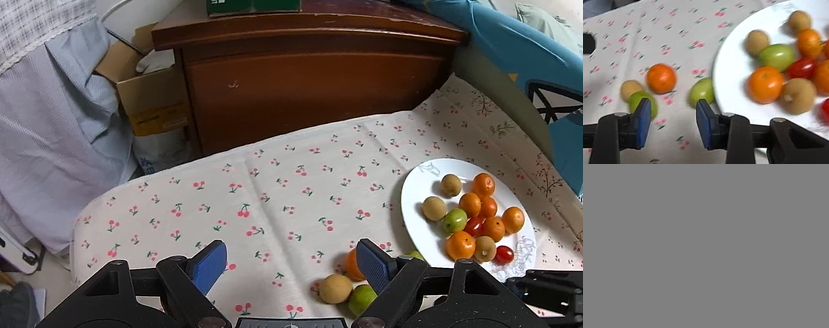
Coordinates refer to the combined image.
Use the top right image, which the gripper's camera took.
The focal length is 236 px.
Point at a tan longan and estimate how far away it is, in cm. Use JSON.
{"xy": [631, 89], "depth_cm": 24.9}
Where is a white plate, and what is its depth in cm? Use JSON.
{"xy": [725, 64], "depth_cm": 23.8}
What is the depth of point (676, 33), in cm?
32.5
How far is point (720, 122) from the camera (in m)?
0.103
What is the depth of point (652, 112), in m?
0.224
